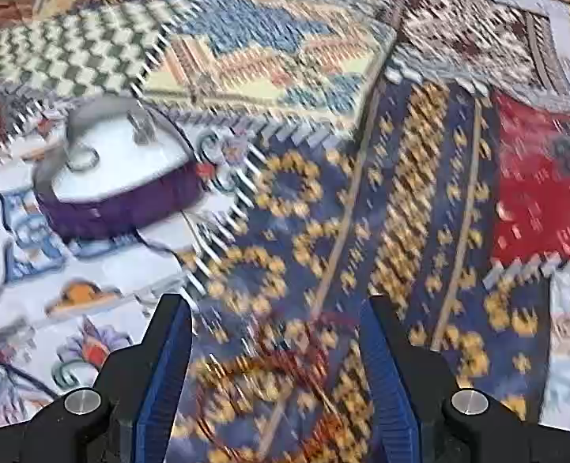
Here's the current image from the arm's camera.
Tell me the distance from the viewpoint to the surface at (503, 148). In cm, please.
29.2 cm.
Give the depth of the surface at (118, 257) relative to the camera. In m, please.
0.270 m.
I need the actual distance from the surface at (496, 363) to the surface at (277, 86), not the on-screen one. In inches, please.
9.1 in.
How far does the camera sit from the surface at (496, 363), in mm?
184 mm.
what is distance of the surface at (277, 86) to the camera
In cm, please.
32.9 cm.
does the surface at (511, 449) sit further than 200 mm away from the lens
No.
